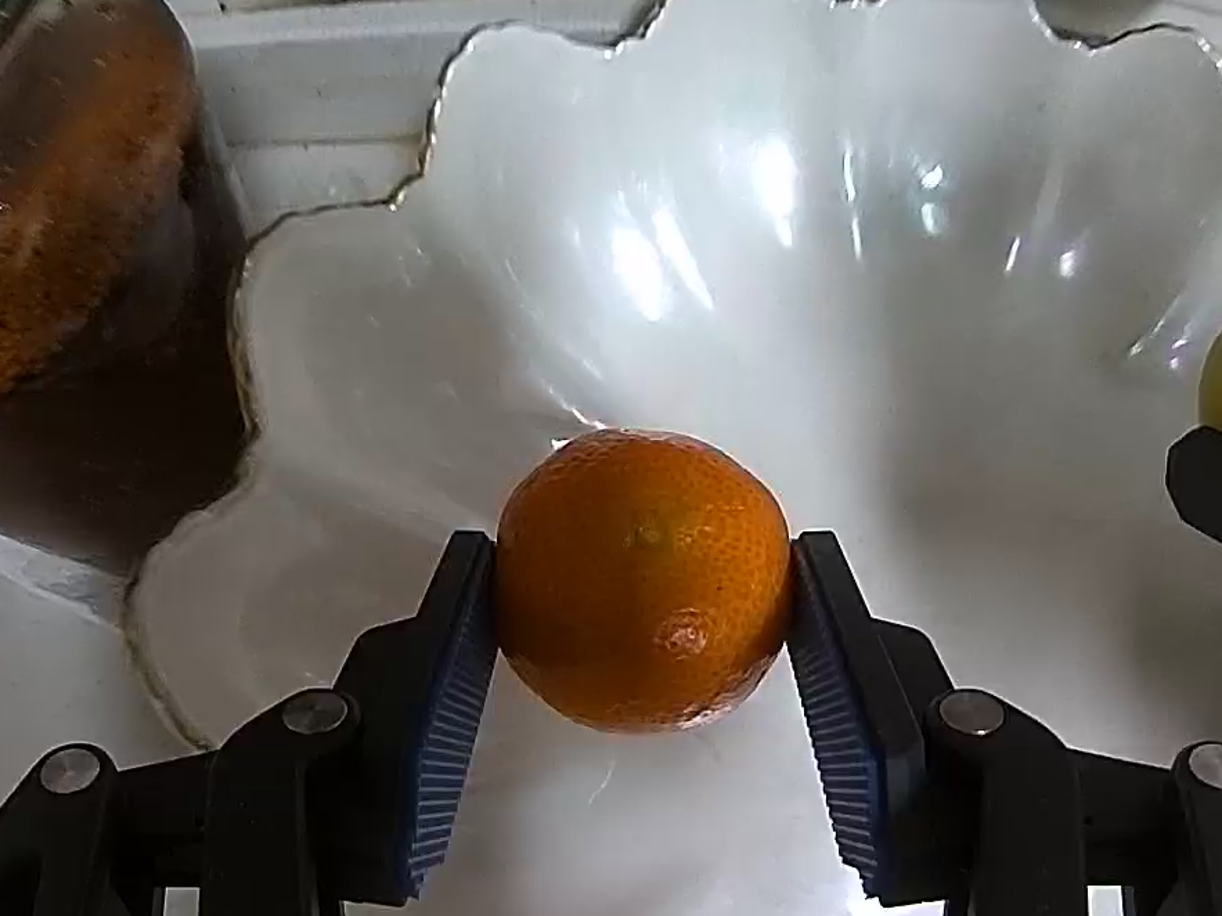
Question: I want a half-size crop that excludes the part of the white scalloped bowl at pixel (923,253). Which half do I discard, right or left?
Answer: right

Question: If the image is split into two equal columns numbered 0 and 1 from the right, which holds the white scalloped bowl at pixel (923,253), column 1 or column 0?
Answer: column 0

